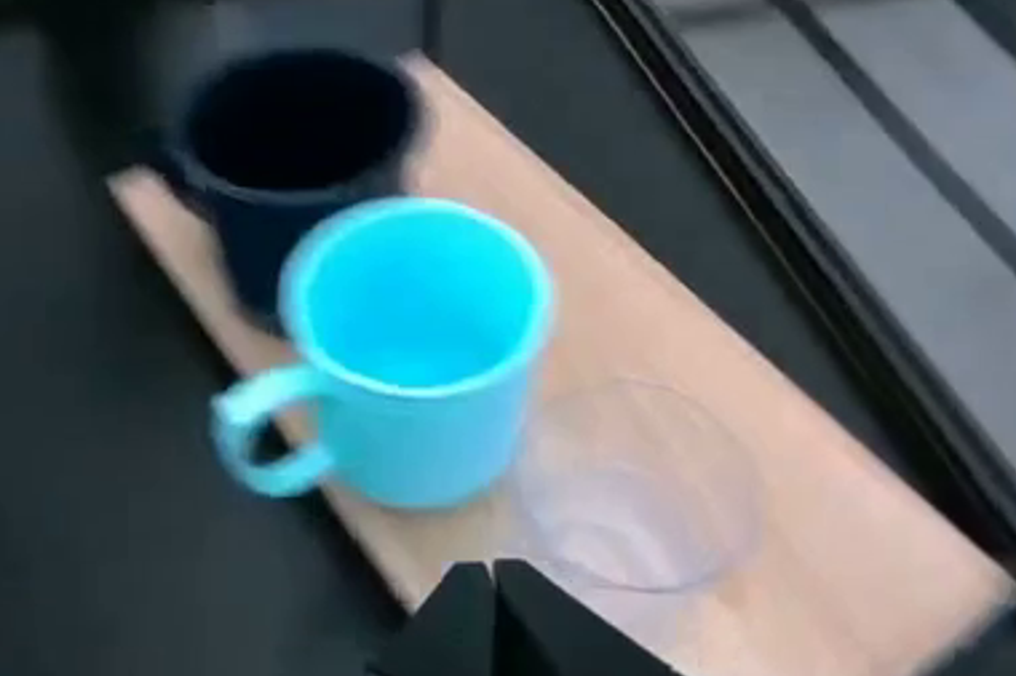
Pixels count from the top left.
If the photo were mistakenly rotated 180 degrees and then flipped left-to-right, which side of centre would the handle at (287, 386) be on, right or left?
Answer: left
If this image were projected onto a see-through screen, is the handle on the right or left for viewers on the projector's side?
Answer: left
